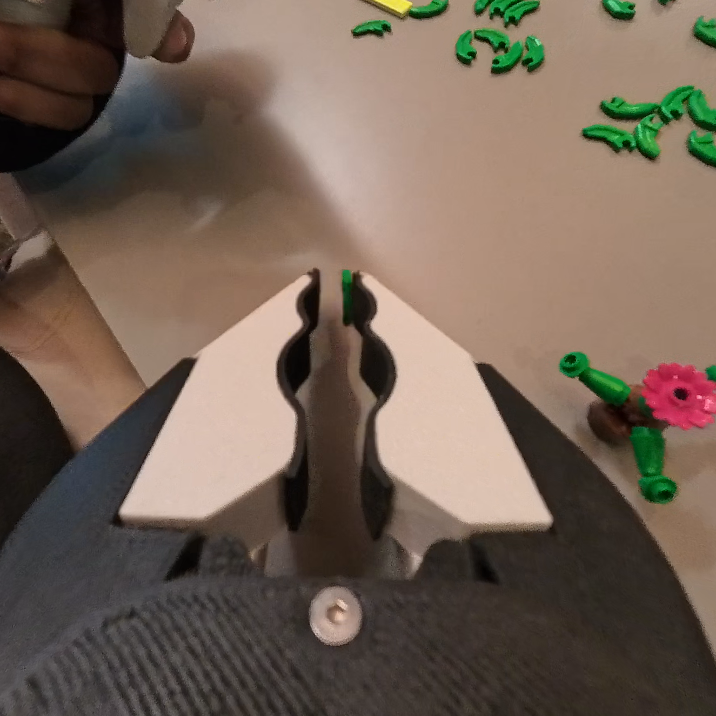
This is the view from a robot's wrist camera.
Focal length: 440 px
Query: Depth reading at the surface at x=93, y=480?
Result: about 6.9 cm
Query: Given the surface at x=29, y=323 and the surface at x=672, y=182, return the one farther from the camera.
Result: the surface at x=29, y=323
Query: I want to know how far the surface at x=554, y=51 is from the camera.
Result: about 18.1 cm
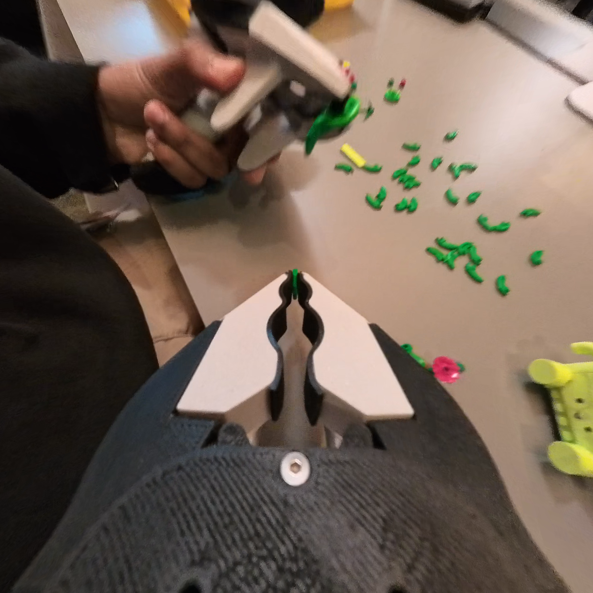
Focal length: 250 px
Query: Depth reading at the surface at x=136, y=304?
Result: about 17.9 cm
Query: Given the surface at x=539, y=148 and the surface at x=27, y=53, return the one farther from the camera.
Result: the surface at x=539, y=148
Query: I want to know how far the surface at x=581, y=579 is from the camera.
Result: about 13.5 cm
